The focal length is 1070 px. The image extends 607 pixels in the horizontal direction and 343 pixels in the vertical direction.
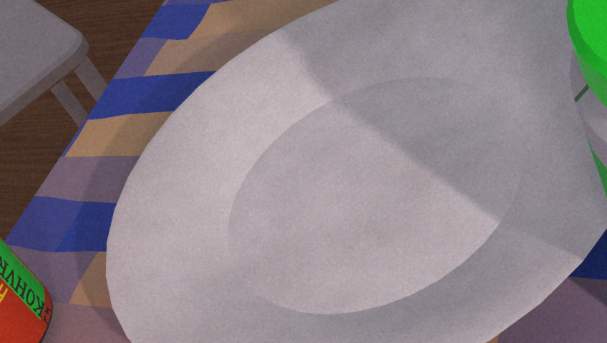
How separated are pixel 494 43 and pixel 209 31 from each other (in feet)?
0.521

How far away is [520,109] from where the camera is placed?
0.372 meters

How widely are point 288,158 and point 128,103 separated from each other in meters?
0.112

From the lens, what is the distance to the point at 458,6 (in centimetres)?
41.1

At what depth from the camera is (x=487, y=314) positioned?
0.303 meters

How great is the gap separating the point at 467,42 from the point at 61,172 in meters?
0.188

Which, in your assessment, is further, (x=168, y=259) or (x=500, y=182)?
(x=168, y=259)

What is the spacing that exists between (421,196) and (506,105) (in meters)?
0.047

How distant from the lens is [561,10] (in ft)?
1.247

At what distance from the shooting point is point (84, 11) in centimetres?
262.1

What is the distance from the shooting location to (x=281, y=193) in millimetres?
395

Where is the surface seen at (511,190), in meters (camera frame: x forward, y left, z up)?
(0.349, -0.068, -0.006)

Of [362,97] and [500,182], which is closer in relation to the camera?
[500,182]

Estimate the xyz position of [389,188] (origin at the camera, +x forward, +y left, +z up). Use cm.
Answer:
(37.3, -3.0, -0.6)

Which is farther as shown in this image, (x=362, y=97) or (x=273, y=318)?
(x=362, y=97)

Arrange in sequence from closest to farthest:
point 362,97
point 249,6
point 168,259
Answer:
point 168,259 < point 362,97 < point 249,6

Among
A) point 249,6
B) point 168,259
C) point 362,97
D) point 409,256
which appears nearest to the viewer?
point 409,256

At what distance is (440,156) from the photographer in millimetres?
374

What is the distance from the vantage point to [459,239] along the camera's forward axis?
0.343m

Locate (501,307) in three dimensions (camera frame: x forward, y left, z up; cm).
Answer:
(30.2, -5.6, -3.8)

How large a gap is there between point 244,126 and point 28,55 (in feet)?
3.977

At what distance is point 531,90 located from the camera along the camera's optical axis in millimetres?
372

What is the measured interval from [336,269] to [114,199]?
125 millimetres
